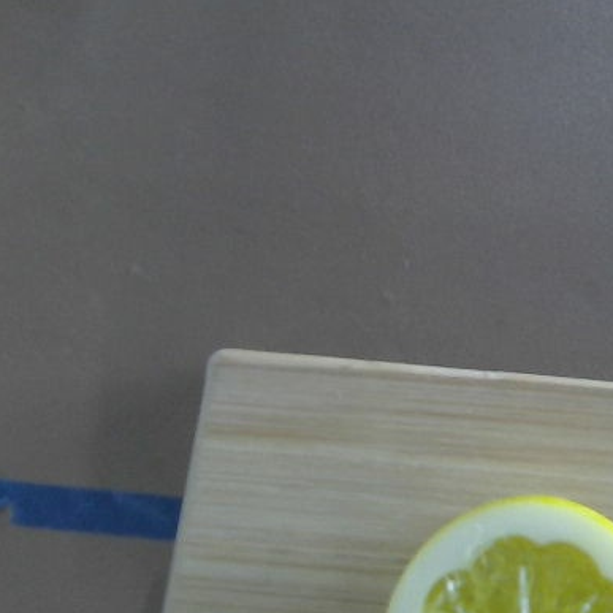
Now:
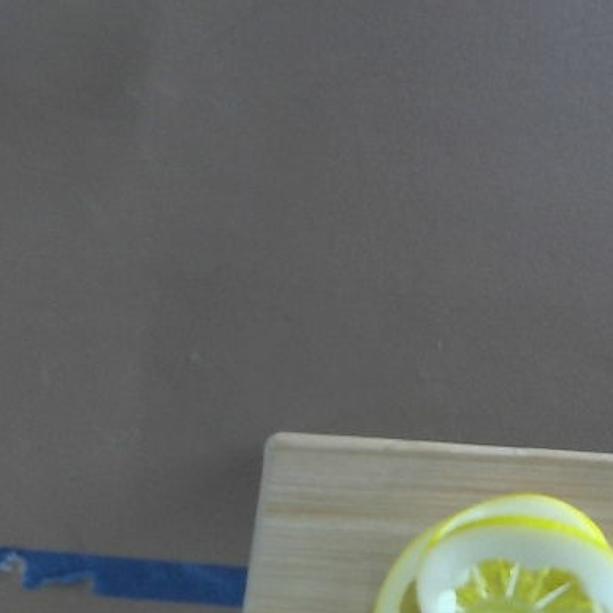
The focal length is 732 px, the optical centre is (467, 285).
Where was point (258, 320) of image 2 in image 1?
[208, 232]
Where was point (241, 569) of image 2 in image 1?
[177, 499]
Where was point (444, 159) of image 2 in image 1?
[418, 66]
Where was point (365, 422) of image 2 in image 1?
[321, 344]
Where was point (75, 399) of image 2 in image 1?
[0, 312]
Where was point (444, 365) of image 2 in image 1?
[411, 285]
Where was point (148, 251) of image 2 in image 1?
[87, 153]
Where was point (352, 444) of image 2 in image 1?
[305, 361]
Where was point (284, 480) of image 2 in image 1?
[227, 399]
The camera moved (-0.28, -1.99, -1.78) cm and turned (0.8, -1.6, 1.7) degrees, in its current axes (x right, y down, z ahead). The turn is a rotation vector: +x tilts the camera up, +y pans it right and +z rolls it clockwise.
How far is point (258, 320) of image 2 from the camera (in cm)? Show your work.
Match in image 1: (208, 232)
Lens distortion: small
With the camera's turn undone = (208, 232) rotated by (-0.8, 1.6, -1.7) degrees = (230, 250)
Parallax in y = 250 − 320 = -70 px
Pixels from centre = 250 − 285 = -35 px
Depth = (focal length × move down − pixels from centre × move ahead) ÷ parallax = (732 × (-1.99) − (-35) × (-1.78)) ÷ (-70) = (-1456.68 − 62.3) ÷ (-70) = -1518.98 ÷ (-70) = 21.7 cm
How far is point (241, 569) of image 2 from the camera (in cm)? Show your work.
Match in image 1: (177, 499)
Lens distortion: small
With the camera's turn undone = (177, 499) rotated by (-0.8, 1.6, -1.7) degrees = (206, 516)
Parallax in y = 516 − 569 = -53 px
Pixels from centre = 516 − 285 = 231 px
Depth = (focal length × move down − pixels from centre × move ahead) ÷ parallax = (732 × (-1.99) − 231 × (-1.78)) ÷ (-53) = (-1456.68 − (-411.18)) ÷ (-53) = -1045.5 ÷ (-53) = 19.7 cm
